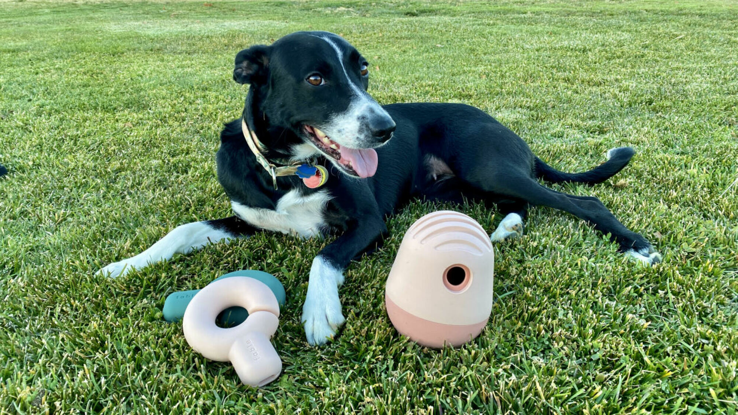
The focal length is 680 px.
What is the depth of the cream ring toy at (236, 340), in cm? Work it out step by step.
Edges: (247, 276), (247, 385)
Physical size ≈ 12.7 cm
Size in pixels = 385 - 276 = 109 px
Depth = focal length * physical size / size in pixels = 680 * 12.7 / 109 = 79.2 cm
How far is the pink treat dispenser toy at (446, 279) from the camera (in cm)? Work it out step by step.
Edges: (441, 210), (441, 347)
Physical size ≈ 15.9 cm
Size in pixels = 347 - 210 = 137 px
Depth = focal length * physical size / size in pixels = 680 * 15.9 / 137 = 78.9 cm
